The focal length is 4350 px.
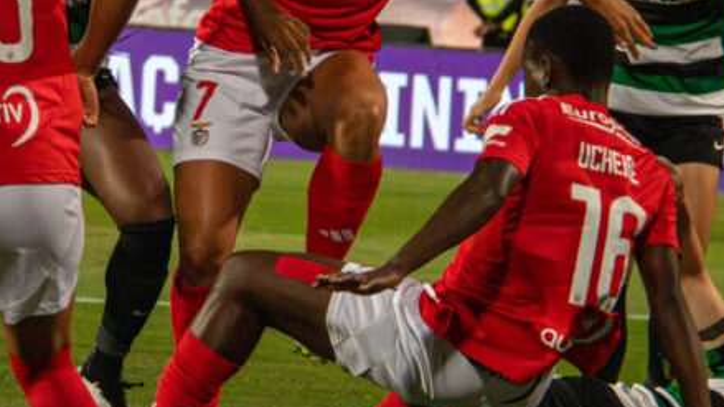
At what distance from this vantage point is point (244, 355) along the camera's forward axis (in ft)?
38.9

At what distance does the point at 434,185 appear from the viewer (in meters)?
34.2

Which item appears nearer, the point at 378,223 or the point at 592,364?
the point at 592,364

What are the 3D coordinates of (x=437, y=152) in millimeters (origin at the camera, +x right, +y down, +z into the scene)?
(624, -420, 35786)

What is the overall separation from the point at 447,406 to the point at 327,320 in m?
0.42

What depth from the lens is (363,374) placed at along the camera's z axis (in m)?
11.5

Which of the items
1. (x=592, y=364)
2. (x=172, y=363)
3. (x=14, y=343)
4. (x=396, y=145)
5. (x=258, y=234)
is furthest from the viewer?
(x=396, y=145)

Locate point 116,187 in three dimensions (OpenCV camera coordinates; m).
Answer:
(-0.79, -0.05, 13.90)

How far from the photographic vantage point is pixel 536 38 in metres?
11.4

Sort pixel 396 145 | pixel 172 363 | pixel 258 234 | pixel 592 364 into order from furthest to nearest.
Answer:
1. pixel 396 145
2. pixel 258 234
3. pixel 592 364
4. pixel 172 363

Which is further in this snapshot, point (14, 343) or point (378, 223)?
point (378, 223)

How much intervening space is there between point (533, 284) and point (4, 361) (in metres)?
7.14

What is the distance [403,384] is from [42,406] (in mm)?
1566

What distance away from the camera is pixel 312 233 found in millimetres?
15391

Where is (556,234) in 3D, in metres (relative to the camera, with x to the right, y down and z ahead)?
(0.49, 0.08, 11.02)

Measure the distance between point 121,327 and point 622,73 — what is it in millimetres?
3252

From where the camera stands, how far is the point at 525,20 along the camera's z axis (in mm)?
14275

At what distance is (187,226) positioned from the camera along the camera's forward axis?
1438 cm

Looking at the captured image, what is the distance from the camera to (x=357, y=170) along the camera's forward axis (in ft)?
49.1

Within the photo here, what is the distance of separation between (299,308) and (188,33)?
24.8 metres

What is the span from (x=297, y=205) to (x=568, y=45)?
20.1 meters

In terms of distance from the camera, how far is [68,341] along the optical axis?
1018 cm

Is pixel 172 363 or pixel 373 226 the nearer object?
pixel 172 363
